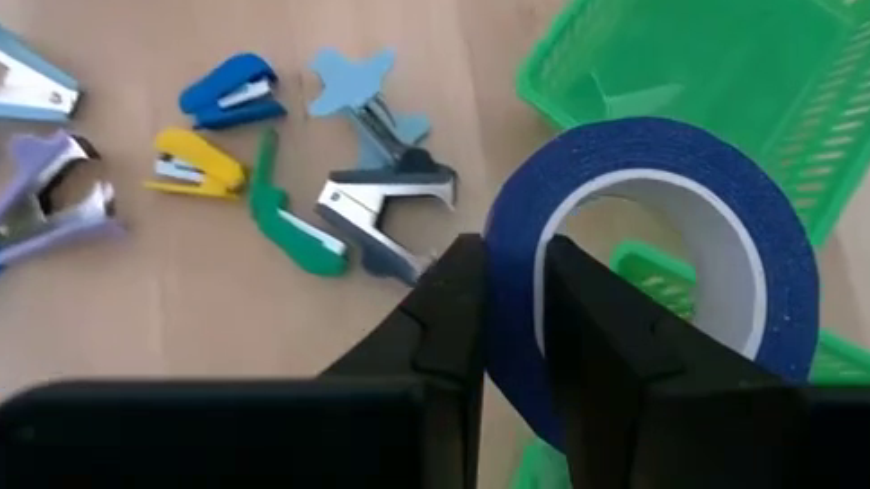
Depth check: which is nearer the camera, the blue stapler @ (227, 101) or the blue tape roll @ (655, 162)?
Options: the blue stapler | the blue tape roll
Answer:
the blue tape roll
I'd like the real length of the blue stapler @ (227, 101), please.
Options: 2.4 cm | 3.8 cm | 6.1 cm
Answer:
3.8 cm
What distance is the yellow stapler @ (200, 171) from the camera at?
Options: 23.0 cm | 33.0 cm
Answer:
23.0 cm
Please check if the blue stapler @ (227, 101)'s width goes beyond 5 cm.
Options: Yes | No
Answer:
No
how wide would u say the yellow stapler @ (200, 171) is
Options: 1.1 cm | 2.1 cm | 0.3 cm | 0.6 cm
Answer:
2.1 cm
